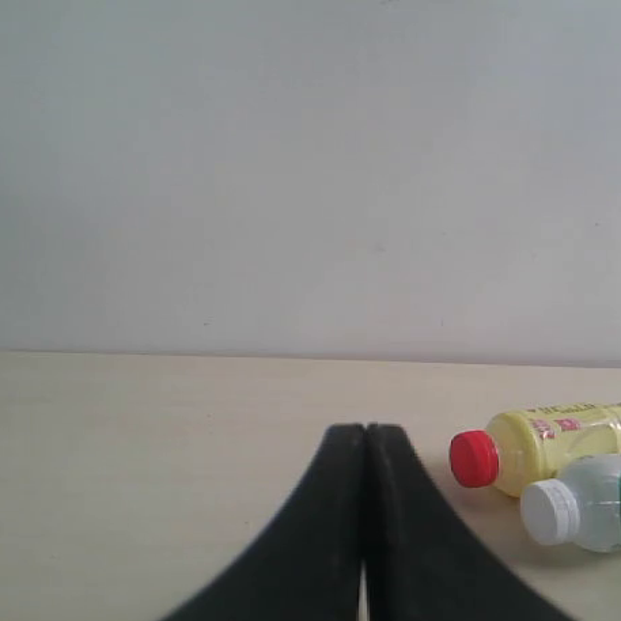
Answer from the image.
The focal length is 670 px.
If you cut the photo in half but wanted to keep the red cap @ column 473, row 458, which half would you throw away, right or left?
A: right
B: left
B: left
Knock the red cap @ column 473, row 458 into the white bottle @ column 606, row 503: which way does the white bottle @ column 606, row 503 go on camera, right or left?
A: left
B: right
B: right
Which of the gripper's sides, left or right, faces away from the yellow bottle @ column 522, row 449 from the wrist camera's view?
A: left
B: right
A: left
